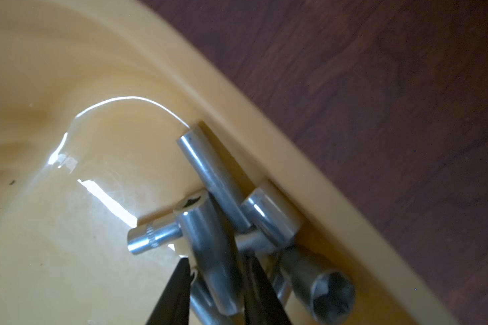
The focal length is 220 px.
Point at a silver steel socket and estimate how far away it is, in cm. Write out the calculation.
Position in the image: (269, 209)
Edges: (252, 192), (295, 235)
Span in the image = √((295 − 252)² + (235 − 192)²) = 61 px
Real span ≈ 2.4 cm
Depth = focal length × real span / span in the image = 220 × 2.4 / 61 = 8.7 cm
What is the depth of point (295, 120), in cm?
10.2
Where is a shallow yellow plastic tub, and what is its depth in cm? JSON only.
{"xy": [47, 214], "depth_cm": 10.3}
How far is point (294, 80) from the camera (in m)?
0.099
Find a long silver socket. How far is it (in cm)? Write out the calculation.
Position in the image: (193, 143)
Edges: (186, 132), (249, 228)
Span in the image = √((249 − 186)² + (228 − 132)²) = 115 px
Real span ≈ 4.6 cm
Depth = focal length × real span / span in the image = 220 × 4.6 / 115 = 8.8 cm
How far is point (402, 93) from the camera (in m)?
0.101
